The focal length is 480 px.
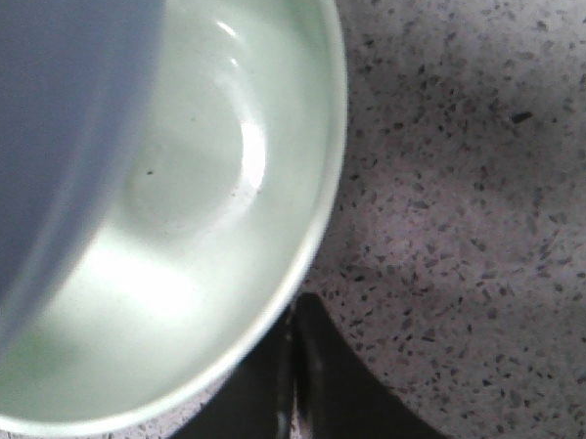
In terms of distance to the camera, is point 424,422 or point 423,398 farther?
point 423,398

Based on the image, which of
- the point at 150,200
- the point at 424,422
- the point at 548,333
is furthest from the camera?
the point at 150,200

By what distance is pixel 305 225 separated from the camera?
93 millimetres

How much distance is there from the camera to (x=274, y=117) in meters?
0.13

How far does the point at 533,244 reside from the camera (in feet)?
0.42

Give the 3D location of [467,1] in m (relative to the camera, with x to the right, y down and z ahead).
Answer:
(0.049, -0.061, 0.134)

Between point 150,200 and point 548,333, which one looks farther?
point 150,200

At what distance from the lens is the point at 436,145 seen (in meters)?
0.14

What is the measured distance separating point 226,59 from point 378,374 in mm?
101

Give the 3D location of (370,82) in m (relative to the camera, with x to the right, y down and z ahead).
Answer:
(0.023, -0.040, 0.140)

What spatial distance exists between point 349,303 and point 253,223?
0.04 m

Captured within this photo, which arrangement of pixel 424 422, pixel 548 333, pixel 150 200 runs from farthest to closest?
pixel 150 200 > pixel 548 333 > pixel 424 422

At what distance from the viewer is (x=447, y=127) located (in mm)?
135

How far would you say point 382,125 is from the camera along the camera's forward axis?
0.456ft

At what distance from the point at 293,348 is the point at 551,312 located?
77 millimetres

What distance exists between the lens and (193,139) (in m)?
0.15

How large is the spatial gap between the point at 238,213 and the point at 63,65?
7.0 cm

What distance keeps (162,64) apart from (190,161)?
31mm

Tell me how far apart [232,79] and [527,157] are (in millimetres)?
85

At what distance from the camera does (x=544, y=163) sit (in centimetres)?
12.9

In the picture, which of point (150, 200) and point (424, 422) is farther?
point (150, 200)

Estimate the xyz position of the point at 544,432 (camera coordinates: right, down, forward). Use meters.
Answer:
(0.066, 0.056, 0.129)

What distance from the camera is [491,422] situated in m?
0.13
